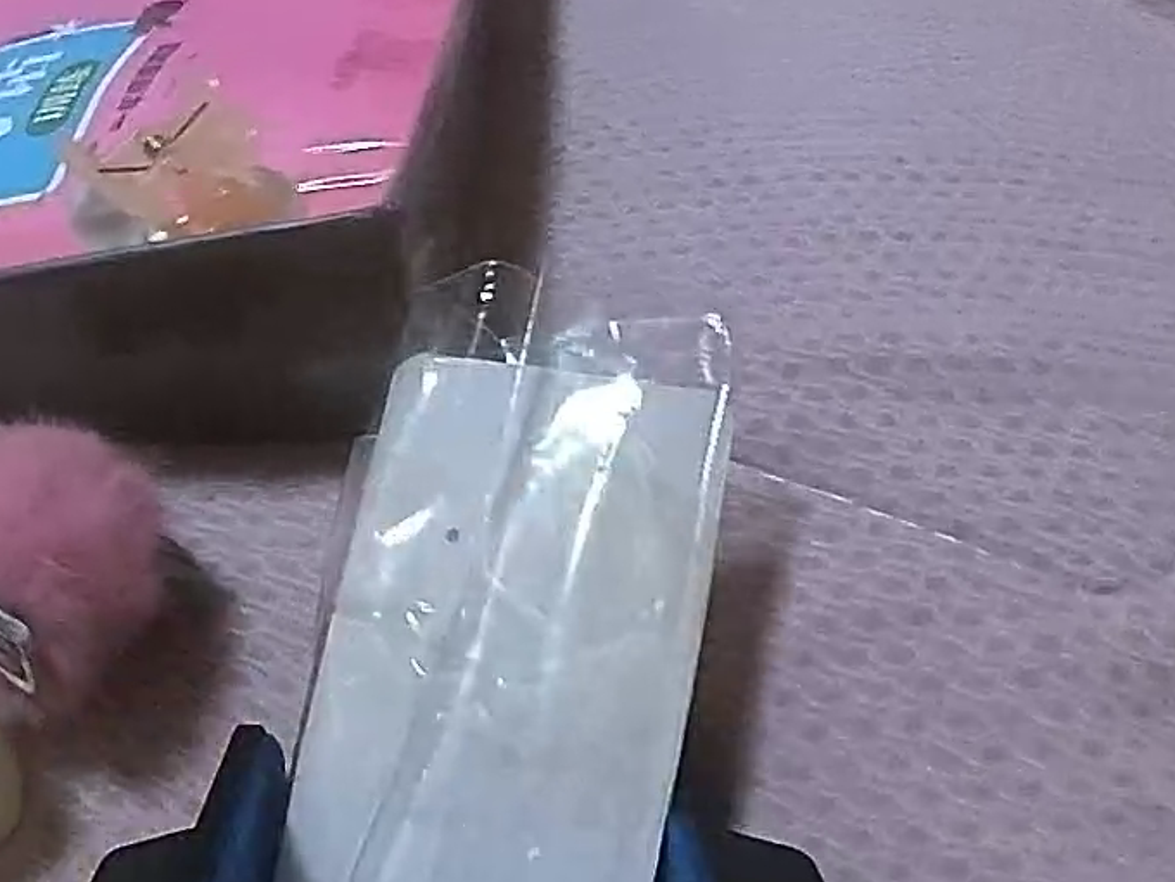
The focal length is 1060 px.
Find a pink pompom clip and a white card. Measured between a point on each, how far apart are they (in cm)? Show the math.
Pink pompom clip: at (35, 556), depth ≈ 11.9 cm
White card: at (519, 642), depth ≈ 11.2 cm
Gap across the image ≈ 5.7 cm
Depth gap = 11.9 − 11.2 = 0.7 cm
Straight-line distance = √(gap across the image² + depth gap²) = √(5.7² + 0.7²) = 5.7 cm
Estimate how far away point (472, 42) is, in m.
0.180
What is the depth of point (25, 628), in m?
0.116
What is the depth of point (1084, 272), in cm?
15.3
